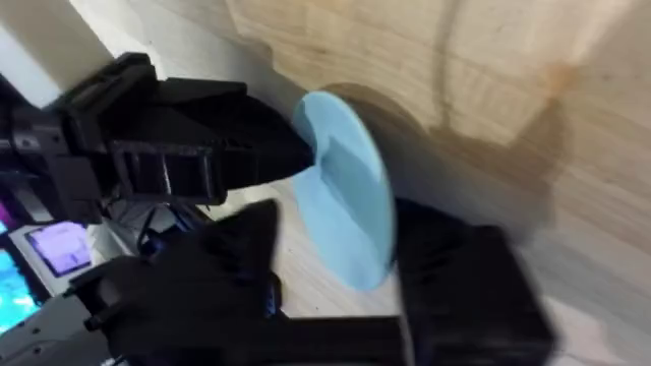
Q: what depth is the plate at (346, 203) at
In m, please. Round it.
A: 0.21
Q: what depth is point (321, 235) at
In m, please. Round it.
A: 0.25
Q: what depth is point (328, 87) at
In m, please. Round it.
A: 0.21
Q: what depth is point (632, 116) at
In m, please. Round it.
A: 0.12
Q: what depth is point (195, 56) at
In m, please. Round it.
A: 0.28
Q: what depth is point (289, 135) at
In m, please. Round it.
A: 0.23
